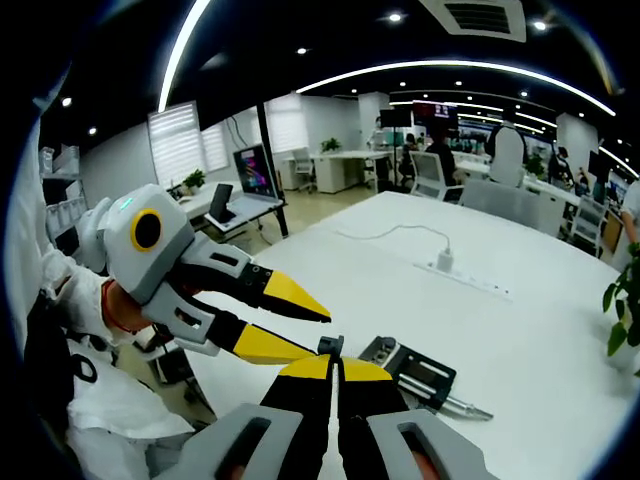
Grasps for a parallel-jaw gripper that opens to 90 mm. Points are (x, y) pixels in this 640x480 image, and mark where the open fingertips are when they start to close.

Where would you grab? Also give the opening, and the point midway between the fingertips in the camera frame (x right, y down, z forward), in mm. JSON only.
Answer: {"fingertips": [[433, 251], [458, 261]], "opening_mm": 73, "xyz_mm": [295, 3, 482]}

